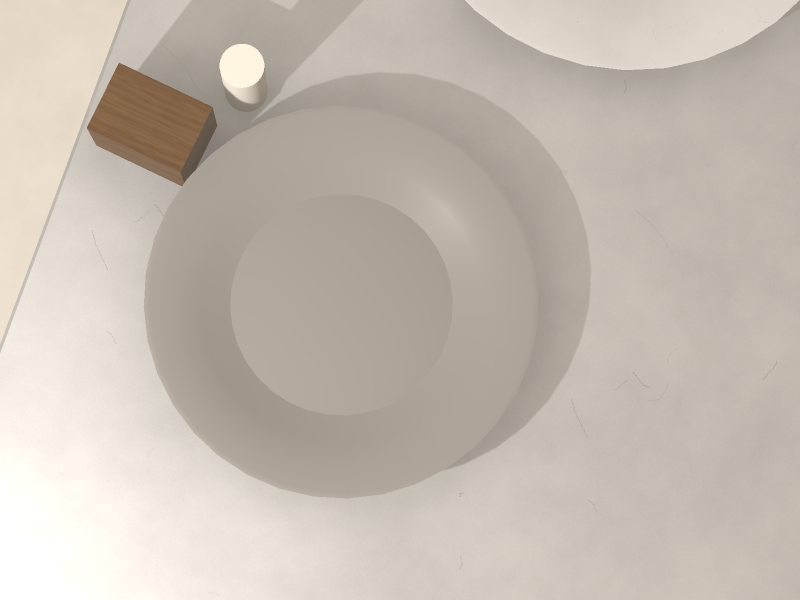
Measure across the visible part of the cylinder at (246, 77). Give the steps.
Actual size ≈ 2.2 cm
Edge pixels: (222, 80), (265, 75)
Size in the image = √((265 - 222)² + (80 - 75)²) = 43 px
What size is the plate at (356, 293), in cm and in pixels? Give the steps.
Actual size ≈ 20.7 cm
Edge pixels: (165, 389), (517, 214)
Size in the image = √((517 - 165)² + (389 - 214)²) = 393 px
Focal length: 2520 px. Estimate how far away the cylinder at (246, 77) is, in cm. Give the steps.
Distance from the camera = focal length · actual size / size in the image = 2520 · 2.2 / 43 = 128.9 cm
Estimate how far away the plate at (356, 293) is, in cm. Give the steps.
Distance from the camera = focal length · actual size / size in the image = 2520 · 20.7 / 393 = 132.7 cm
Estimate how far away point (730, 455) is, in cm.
134.6
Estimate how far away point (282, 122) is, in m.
1.33
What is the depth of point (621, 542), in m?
1.34
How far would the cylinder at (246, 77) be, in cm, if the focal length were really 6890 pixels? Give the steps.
Distance from the camera = focal length · actual size / size in the image = 6890 · 2.2 / 43 = 352.5 cm
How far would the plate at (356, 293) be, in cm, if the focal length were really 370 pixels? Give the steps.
Distance from the camera = focal length · actual size / size in the image = 370 · 20.7 / 393 = 19.5 cm
